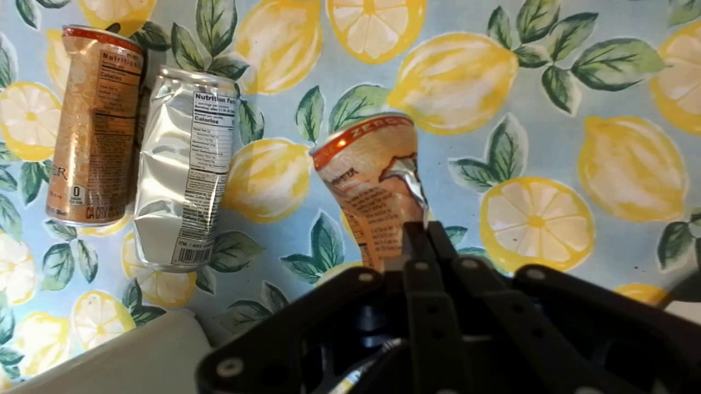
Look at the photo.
What's the range from the camera to the crushed silver metal can at pixel x=178, y=169? Answer in mm. Tell me briefly.
304 millimeters from the camera.
What's the range from the camera to the spot at pixel x=447, y=90? Answer in mm. Tell me briefly.
296 millimeters from the camera.
What's the range from the camera to the spot at pixel x=182, y=28? Answer in mm. Tell me briefly.
337 millimeters from the camera.
What's the range from the camera to the spot at pixel x=425, y=155? Answer in mm. Tell me briefly.
308 millimeters from the camera.
